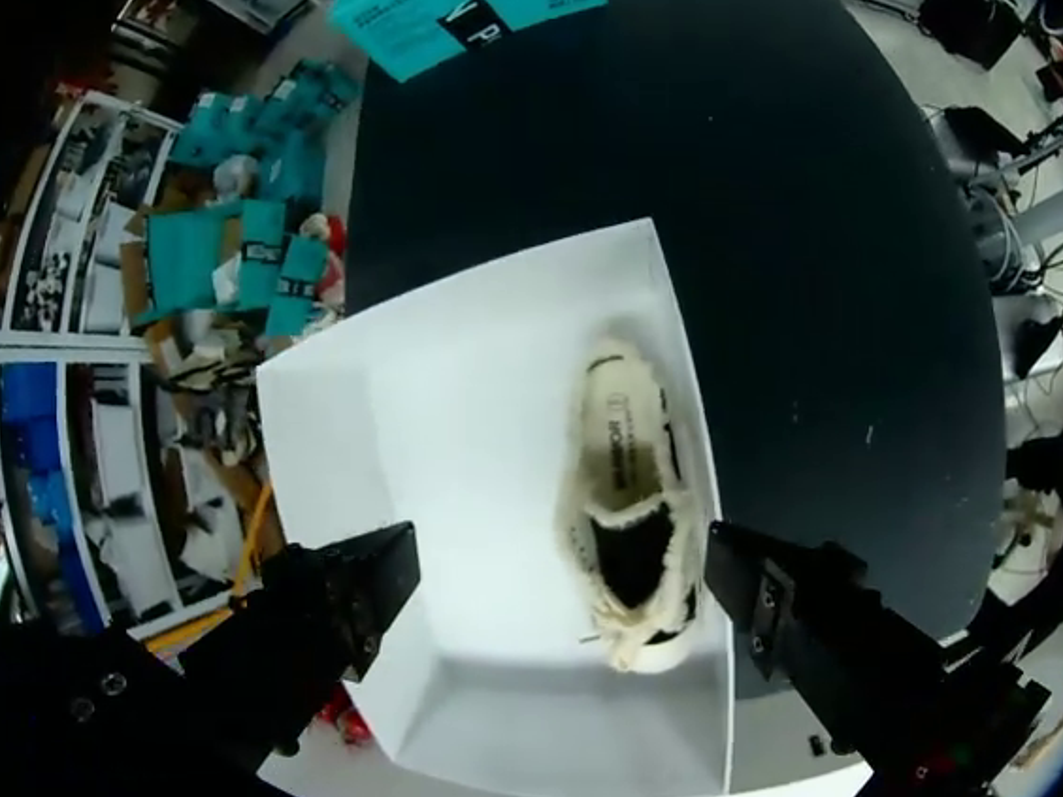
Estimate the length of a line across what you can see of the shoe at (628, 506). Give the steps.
Actual size ≈ 7.9 cm
Endpoints: (558, 526), (687, 491)
Apparent size = √((687 - 558)² + (526 - 491)²) = 134 px
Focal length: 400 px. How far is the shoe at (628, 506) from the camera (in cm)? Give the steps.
Distance from the camera = focal length × actual size / apparent size = 400 × 7.9 / 134 = 23.6 cm
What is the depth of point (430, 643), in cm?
35.3
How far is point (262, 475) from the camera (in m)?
1.418
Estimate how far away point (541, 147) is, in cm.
32.9
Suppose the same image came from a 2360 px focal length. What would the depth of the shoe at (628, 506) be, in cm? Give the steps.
Distance from the camera = focal length × actual size / apparent size = 2360 × 7.9 / 134 = 139.1 cm
